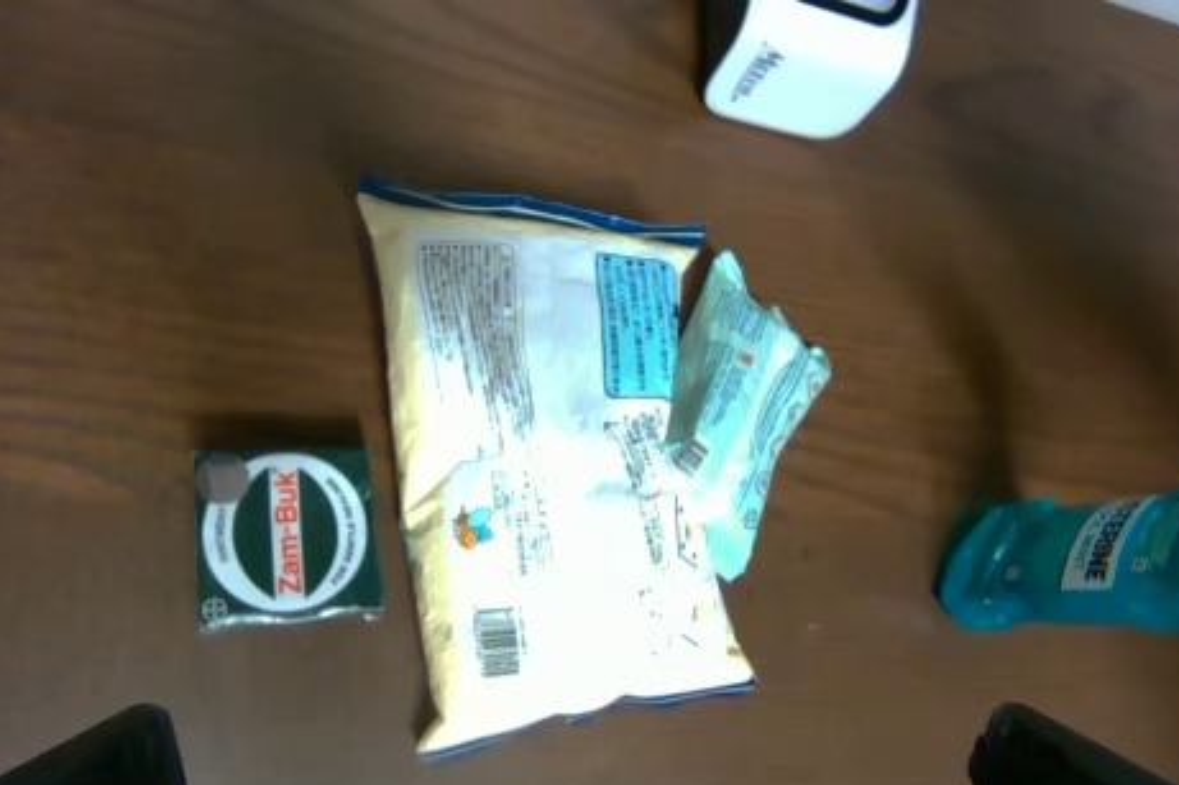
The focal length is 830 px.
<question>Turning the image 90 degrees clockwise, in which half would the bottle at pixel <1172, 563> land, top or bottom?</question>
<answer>bottom</answer>
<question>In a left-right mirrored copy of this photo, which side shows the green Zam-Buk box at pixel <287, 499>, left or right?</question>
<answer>right</answer>
